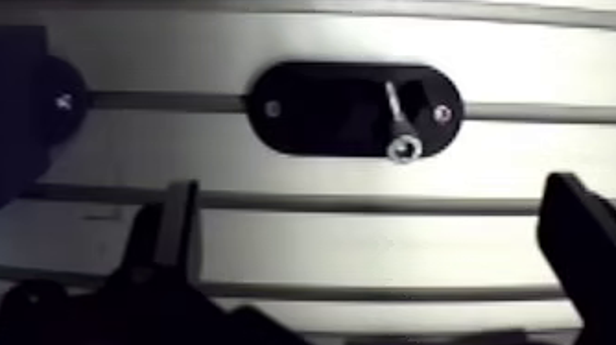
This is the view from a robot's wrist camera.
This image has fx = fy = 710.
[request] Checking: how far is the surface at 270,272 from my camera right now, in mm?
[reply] The distance between the lens and the surface at 270,272 is 368 mm.
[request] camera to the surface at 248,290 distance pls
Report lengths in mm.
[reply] The camera sees the surface at 248,290 at a depth of 376 mm.
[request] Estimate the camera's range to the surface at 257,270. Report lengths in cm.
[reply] The surface at 257,270 sits 36.8 cm from the camera.
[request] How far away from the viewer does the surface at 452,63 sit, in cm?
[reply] From the lens, the surface at 452,63 is about 34.1 cm away.
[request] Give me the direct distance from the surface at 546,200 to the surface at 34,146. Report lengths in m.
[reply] The actual distance between the surface at 546,200 and the surface at 34,146 is close to 0.242 m.
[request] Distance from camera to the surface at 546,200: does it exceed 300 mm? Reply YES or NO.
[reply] NO.
